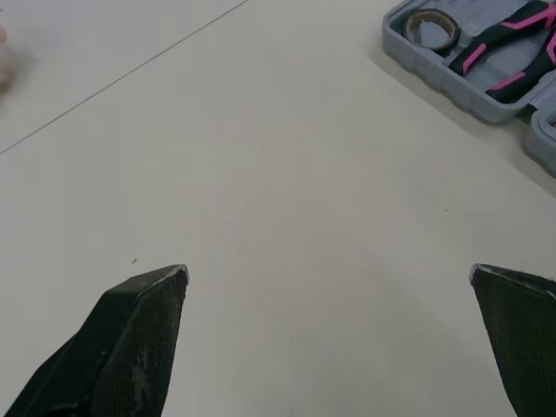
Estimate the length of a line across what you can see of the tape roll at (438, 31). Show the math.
Actual size ~ 4.1 cm
Edges: (405, 18), (457, 39)
Apparent size = sqrt((457 - 405)**2 + (39 - 18)**2) = 56 px
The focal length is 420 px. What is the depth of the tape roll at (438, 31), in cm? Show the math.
Depth = focal length * actual size / apparent size = 420 * 4.1 / 56 = 30.7 cm
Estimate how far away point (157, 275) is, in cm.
9.2
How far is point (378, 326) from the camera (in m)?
0.226
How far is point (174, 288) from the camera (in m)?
0.095
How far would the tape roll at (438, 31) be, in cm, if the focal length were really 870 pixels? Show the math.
Depth = focal length * actual size / apparent size = 870 * 4.1 / 56 = 63.7 cm
